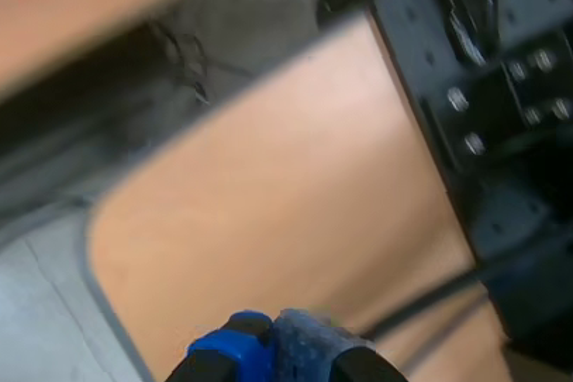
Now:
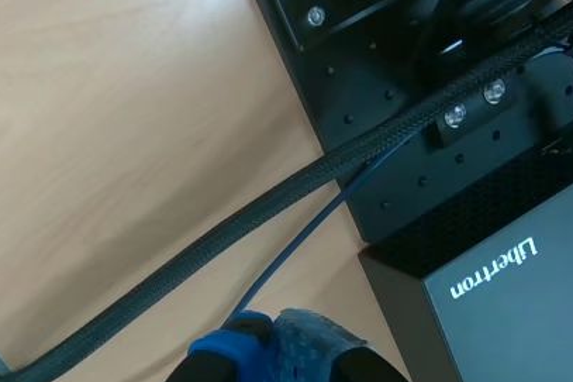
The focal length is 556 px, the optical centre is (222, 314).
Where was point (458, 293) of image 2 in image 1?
out of view
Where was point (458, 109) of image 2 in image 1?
out of view
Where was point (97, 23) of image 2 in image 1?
[288, 147]
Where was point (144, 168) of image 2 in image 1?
[315, 265]
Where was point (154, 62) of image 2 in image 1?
[331, 178]
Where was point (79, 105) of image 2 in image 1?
[267, 212]
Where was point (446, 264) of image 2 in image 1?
out of view
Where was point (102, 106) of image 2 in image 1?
[285, 213]
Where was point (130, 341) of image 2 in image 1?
out of view
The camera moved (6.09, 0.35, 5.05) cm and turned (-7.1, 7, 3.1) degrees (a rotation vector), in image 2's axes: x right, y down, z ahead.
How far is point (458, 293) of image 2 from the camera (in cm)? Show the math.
Same point in image 1: out of view, so can't triangulate
Estimated depth ≈ 31.3 cm
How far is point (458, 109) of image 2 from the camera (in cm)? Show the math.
Same point in image 1: out of view, so can't triangulate
Estimated depth ≈ 33.9 cm
